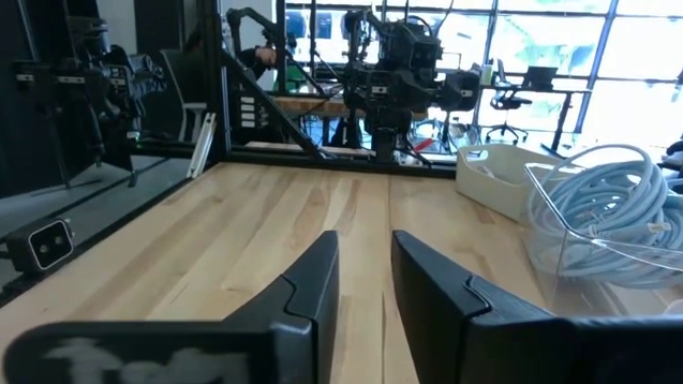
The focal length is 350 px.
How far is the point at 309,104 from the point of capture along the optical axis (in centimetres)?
175.5

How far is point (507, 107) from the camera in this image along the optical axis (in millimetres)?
4163

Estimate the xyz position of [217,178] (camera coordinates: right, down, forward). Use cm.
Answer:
(-23.9, -2.6, 66.9)

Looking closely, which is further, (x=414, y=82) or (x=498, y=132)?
(x=498, y=132)

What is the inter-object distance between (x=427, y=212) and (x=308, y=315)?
531 millimetres

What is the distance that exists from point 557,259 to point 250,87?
599mm

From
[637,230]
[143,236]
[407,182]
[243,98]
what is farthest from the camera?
[243,98]

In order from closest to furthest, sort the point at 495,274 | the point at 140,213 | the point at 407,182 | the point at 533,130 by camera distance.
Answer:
1. the point at 495,274
2. the point at 140,213
3. the point at 407,182
4. the point at 533,130

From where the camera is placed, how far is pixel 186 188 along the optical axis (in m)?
0.62

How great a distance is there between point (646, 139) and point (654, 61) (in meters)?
0.84

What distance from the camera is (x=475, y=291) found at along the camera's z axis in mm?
70

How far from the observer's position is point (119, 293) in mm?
354

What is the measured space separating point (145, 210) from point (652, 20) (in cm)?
498.6

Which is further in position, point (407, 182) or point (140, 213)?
point (407, 182)

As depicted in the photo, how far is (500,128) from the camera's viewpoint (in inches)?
167.05

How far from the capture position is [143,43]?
2.16 meters

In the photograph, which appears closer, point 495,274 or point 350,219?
point 495,274

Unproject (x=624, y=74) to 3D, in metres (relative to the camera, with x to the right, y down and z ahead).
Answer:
(3.106, -1.287, 3.803)

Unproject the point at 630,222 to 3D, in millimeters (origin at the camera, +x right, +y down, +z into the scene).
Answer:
(296, 31, 356)

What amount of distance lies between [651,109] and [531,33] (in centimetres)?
157.5

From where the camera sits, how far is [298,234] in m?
0.49

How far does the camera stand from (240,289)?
0.37m

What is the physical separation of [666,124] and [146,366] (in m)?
5.28
